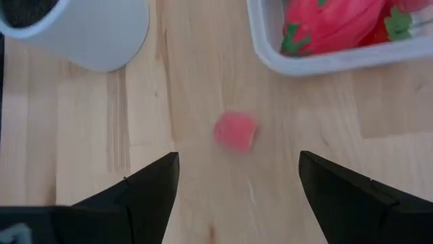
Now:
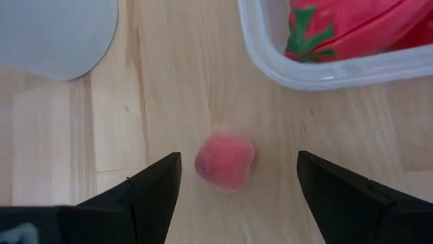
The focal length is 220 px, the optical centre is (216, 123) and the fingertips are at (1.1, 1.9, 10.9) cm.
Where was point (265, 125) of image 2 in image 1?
[265, 107]
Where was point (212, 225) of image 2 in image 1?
[224, 179]
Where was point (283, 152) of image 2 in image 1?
[278, 127]
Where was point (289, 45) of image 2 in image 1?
[282, 47]
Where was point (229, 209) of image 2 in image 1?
[237, 166]
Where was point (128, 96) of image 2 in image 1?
[157, 85]
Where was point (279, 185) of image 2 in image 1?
[274, 151]
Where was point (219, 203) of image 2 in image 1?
[230, 161]
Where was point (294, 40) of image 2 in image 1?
[286, 43]
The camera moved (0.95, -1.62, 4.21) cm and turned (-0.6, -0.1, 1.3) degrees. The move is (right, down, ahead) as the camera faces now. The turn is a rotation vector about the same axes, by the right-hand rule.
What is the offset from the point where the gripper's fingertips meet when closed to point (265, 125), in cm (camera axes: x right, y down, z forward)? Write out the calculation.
In image 1: (265, 107)
Lens distortion: small
Corrected for the turn = (265, 107) rotated by (0.6, 0.1, -1.3) degrees = (265, 104)
Disparity in y = 104 − 125 = -21 px
Pixels from centre = 104 − 123 = -19 px
Depth = (focal length × move down − pixels from centre × move ahead) ÷ disparity = (220 × (-1.62) − (-19) × 4.21) ÷ (-21) = (-356.4 − (-79.99)) ÷ (-21) = -276.41 ÷ (-21) = 13.2 cm
Right of the camera = (x − centre x) × depth ÷ focal length = (265 − 216) × 13.2 ÷ 220 = 2.9 cm
Down from the camera = (y − centre y) × depth ÷ focal length = (125 − 123) × 13.2 ÷ 220 = 0.1 cm
From the fingertips = (right, down, depth) − fingertips = (2.9, 0.1, 13.2) − (1.1, 1.9, 10.9) = (1.8, -1.8, 2.3) cm
Between the fingers? no
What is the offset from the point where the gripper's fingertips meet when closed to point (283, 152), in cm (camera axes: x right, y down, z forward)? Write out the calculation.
In image 1: (278, 127)
Lens distortion: small
Corrected for the turn = (278, 127) rotated by (0.6, 0.1, -1.3) degrees = (278, 123)
Disparity in y = 123 − 152 = -29 px
Pixels from centre = 123 − 123 = 0 px
Depth = (focal length × move down − pixels from centre × move ahead) ÷ disparity = (220 × (-1.62) − 0 × 4.21) ÷ (-29) = (-356.4 − 0) ÷ (-29) = -356.4 ÷ (-29) = 12.3 cm
Right of the camera = (x − centre x) × depth ÷ focal length = (283 − 216) × 12.3 ÷ 220 = 3.7 cm
Down from the camera = (y − centre y) × depth ÷ focal length = (152 − 123) × 12.3 ÷ 220 = 1.6 cm
From the fingertips = (right, down, depth) − fingertips = (3.7, 1.6, 12.3) − (1.1, 1.9, 10.9) = (2.6, -0.3, 1.4) cm
Between the fingers? maybe
